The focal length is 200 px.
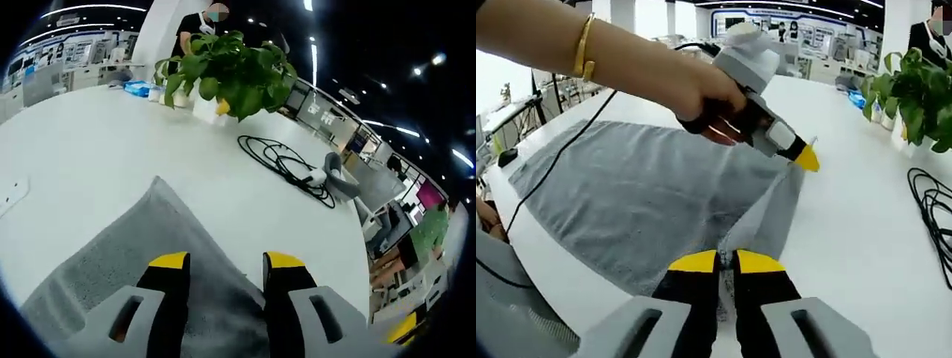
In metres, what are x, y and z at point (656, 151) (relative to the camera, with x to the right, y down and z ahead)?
(-0.115, -0.055, 0.379)

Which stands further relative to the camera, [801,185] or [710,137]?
[801,185]

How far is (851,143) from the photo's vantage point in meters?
0.395

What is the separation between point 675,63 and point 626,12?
533.3 centimetres

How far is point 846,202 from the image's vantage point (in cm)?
26.2

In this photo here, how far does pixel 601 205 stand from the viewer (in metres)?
0.272

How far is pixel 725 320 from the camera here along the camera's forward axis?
0.516ft

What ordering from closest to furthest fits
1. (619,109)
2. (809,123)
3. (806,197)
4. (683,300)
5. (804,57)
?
(683,300) < (806,197) < (809,123) < (619,109) < (804,57)

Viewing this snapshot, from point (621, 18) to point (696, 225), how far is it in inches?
206.27

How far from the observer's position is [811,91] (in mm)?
717

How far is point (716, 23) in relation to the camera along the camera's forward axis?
512.0cm

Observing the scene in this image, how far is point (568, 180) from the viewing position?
1.034ft

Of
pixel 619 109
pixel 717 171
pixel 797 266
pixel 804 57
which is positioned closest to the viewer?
pixel 797 266

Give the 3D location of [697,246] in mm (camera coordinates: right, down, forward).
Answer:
(-20, 80, 225)

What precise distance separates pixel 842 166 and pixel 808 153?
18.1 centimetres

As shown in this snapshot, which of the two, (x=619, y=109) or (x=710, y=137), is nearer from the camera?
(x=710, y=137)

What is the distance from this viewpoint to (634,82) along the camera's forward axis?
5.75 inches

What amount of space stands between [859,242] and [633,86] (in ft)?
1.056

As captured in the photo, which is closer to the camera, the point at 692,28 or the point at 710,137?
the point at 710,137

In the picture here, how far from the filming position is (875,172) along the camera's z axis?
31.2cm

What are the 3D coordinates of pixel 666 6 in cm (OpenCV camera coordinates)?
(-157.1, -531.2, 431.6)

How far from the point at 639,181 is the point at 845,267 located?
327 mm

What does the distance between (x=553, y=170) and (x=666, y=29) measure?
648.2cm
